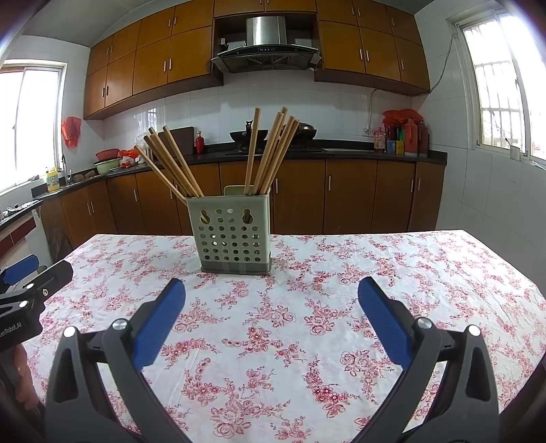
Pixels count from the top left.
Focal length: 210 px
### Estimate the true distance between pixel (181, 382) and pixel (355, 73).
I get 1976 mm.

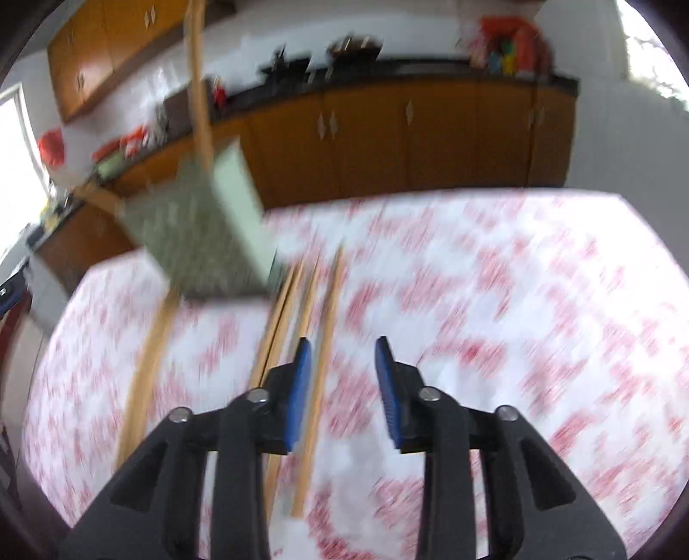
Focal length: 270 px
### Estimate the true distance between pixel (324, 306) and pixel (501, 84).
I get 1459 mm.

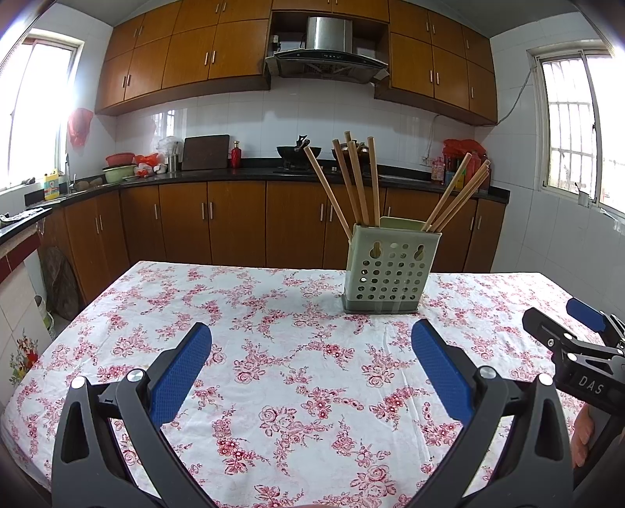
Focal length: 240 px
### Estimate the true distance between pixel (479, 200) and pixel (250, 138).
I get 1878 mm.

